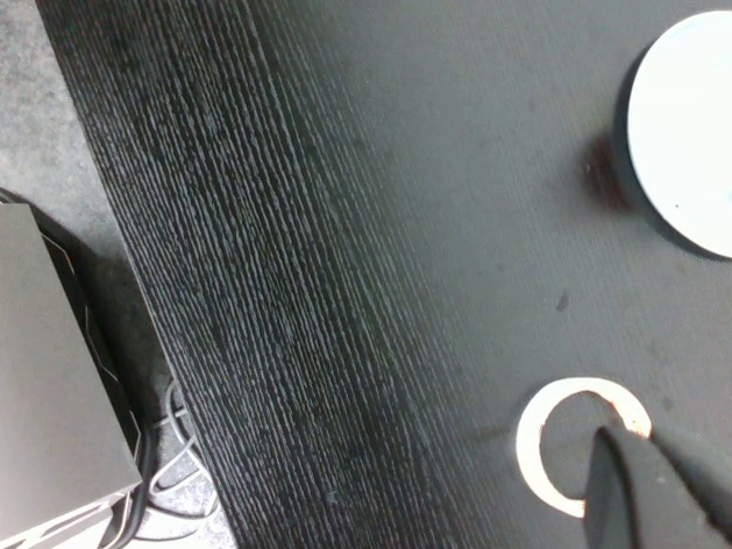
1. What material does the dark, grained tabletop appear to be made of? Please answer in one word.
Wood
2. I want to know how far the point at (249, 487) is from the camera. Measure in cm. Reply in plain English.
Close to 43.5 cm.
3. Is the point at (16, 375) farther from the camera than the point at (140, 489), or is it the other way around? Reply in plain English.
Probably the point at (140, 489).
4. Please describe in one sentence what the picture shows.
The picture shows a dark, wood-grained surface holding a white ring and a round white object, with a dark gripper at the lower right and a grey box-shaped object and cables on the left beyond the edge of the surface.
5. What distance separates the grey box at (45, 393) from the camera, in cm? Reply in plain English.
Approximately 102.4 cm.
